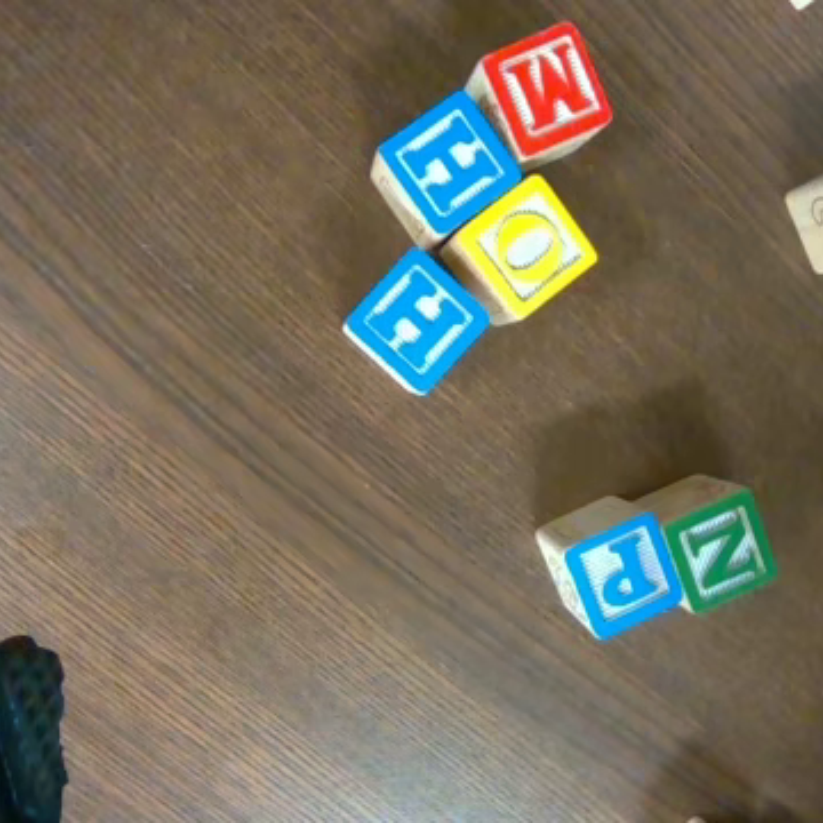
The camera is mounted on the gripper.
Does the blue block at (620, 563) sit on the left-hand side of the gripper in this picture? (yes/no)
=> no
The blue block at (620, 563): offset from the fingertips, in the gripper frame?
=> 57 millimetres to the right; 62 millimetres down; 105 millimetres forward
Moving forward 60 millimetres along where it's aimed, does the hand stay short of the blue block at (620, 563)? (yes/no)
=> yes
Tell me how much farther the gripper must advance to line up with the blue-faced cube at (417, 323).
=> 124 millimetres
